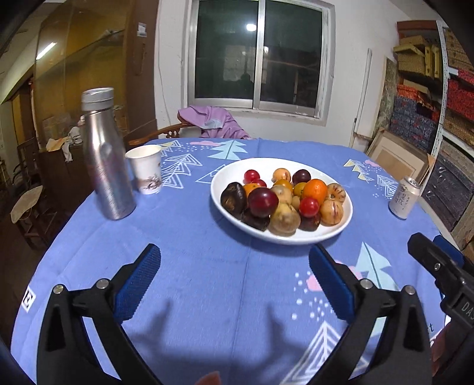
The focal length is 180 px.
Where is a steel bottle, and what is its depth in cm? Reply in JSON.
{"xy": [105, 157], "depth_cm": 21.3}
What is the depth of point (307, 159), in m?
0.502
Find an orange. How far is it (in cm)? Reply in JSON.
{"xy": [315, 189], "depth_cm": 25.8}
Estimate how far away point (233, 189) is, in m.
0.261
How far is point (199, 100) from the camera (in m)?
1.364
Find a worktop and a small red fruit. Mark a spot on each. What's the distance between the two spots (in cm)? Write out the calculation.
Worktop: at (193, 237), depth ≈ 25.4 cm
Small red fruit: at (309, 206), depth ≈ 24.0 cm
Offset across the image ≈ 17.1 cm
Depth offset = 25.4 − 24.0 = 1.4 cm
Distance = √(offset across the image² + depth offset²) = √(17.1² + 1.4²) = 17.2 cm
